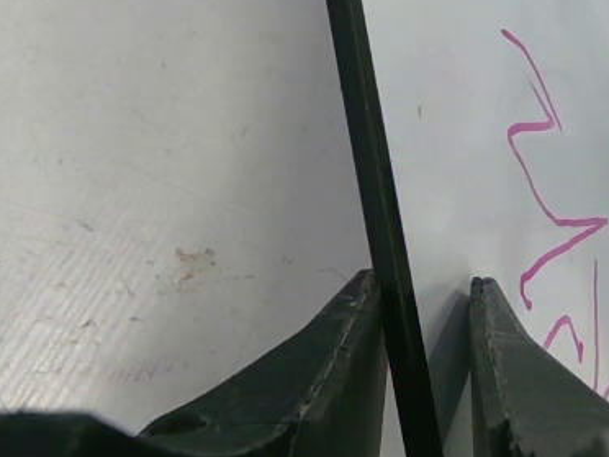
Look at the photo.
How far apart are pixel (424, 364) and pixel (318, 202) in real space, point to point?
19.3 cm
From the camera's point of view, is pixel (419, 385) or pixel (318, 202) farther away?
pixel (318, 202)
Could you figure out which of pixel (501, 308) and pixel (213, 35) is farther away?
pixel (213, 35)
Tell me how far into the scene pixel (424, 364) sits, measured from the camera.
13.3 cm
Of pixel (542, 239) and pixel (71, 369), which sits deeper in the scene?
pixel (71, 369)
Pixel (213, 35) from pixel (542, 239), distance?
19.4 cm
